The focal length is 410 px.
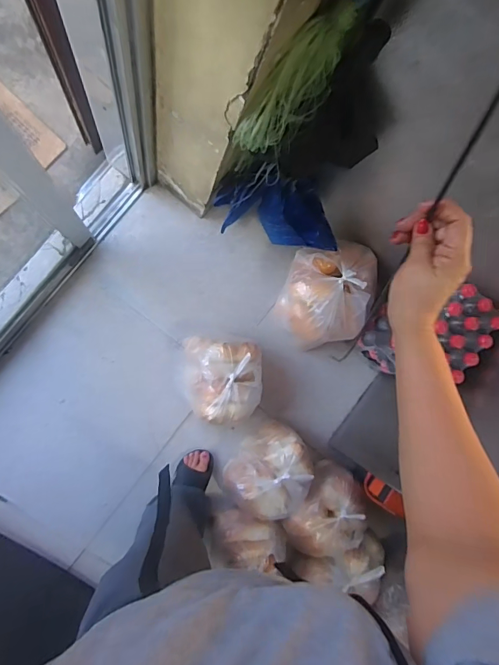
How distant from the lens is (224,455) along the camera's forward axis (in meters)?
1.149

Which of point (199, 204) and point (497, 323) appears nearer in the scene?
point (497, 323)

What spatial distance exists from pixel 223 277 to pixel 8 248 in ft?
1.911

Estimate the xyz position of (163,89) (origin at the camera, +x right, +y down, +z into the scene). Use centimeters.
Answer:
(-14.3, -40.3, 67.4)

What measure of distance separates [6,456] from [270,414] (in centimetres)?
70.1

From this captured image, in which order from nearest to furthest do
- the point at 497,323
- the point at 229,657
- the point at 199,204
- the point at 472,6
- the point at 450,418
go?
1. the point at 229,657
2. the point at 450,418
3. the point at 472,6
4. the point at 497,323
5. the point at 199,204

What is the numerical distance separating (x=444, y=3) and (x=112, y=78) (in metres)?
0.485

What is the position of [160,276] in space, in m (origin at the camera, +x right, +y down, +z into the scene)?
(-0.247, -0.156, 1.131)

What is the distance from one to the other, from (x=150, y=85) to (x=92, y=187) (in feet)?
1.474

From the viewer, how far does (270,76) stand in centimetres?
57.1

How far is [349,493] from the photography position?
1.056 m

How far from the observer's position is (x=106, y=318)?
1110 millimetres

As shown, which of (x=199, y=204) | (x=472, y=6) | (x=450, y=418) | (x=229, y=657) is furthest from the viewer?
(x=199, y=204)

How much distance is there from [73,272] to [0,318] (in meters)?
0.220

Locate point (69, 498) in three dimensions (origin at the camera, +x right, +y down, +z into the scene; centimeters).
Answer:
(-48.5, 44.6, 109.6)

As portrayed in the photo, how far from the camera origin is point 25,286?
1055 millimetres

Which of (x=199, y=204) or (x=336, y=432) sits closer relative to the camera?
(x=199, y=204)

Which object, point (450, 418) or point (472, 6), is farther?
point (472, 6)

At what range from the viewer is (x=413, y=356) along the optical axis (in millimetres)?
390

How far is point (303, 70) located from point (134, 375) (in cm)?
85.0

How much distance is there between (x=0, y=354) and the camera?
3.293ft

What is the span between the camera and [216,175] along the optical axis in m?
0.838

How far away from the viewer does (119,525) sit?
3.643 feet
